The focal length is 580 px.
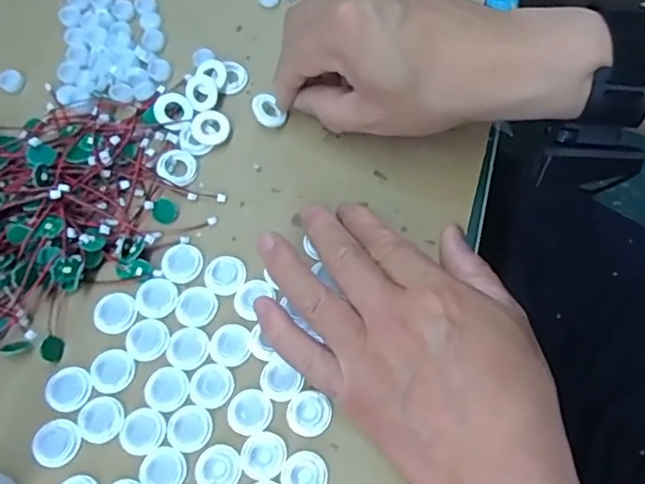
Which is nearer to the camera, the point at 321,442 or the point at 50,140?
the point at 321,442

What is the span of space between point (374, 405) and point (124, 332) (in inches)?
5.80

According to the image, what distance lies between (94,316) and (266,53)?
19.9cm

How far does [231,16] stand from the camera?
41.5cm

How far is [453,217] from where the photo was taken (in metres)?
0.344

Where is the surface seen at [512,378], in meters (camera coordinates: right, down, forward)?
(0.090, 0.065, 0.269)

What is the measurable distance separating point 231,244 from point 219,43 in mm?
148

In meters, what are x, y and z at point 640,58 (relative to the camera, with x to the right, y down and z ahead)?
(0.163, -0.094, 0.282)

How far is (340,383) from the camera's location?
28.5 centimetres

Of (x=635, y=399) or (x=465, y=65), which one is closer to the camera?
(x=465, y=65)

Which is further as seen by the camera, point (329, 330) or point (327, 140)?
point (327, 140)

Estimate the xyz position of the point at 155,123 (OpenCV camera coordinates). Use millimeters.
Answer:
(-102, -74, 380)

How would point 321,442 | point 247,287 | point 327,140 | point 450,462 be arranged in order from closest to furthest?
1. point 450,462
2. point 321,442
3. point 247,287
4. point 327,140

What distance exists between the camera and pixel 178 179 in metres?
0.369

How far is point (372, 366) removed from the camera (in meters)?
0.278

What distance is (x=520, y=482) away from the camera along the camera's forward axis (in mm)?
255

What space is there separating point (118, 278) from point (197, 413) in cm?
9.1

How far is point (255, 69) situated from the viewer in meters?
0.398

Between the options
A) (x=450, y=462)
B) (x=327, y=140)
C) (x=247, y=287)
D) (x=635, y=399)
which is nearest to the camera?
(x=450, y=462)

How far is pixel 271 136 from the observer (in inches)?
14.81

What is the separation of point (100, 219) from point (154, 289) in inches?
2.07

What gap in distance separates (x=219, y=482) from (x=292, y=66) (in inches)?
8.78

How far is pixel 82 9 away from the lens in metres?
0.420
